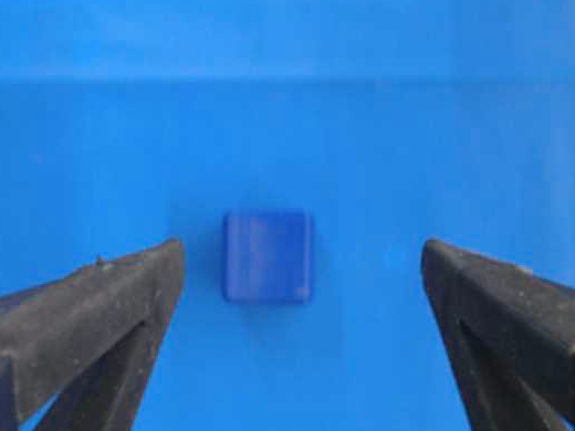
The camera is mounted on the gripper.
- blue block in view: Yes
